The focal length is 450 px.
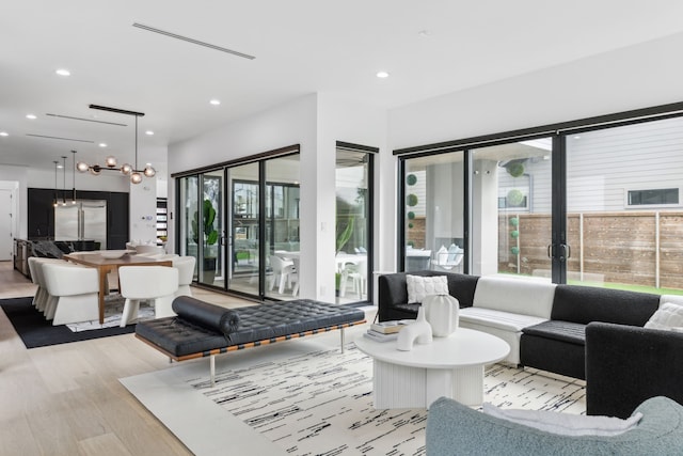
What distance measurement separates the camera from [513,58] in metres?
4.46

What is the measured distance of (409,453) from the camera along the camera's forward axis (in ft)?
7.64

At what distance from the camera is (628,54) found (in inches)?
163

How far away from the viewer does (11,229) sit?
1282 cm

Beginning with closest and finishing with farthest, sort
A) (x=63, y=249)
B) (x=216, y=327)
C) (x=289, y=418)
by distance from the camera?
(x=289, y=418), (x=216, y=327), (x=63, y=249)

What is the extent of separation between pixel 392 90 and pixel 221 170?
3622mm

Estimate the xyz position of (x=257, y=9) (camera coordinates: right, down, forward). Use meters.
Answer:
(-0.65, -1.71, 3.48)

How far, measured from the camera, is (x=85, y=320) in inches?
210

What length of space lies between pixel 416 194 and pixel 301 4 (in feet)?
11.3

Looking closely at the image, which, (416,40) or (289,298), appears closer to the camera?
(416,40)

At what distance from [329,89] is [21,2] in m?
3.12

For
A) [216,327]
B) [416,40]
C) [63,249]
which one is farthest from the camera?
[63,249]

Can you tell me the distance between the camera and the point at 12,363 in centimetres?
380

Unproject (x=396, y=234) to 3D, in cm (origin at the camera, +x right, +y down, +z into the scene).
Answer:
(78, 9, 636)

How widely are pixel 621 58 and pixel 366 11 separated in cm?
253

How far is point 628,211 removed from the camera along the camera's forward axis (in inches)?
169

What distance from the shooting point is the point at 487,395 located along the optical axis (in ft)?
10.3

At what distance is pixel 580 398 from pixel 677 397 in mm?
966

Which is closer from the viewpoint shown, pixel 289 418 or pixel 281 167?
pixel 289 418

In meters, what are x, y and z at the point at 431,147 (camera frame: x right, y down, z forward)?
(1.18, -1.05, 5.85)

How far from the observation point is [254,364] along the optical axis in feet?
12.4

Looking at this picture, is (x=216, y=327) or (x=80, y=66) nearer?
(x=216, y=327)

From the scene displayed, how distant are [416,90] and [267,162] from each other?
2491mm
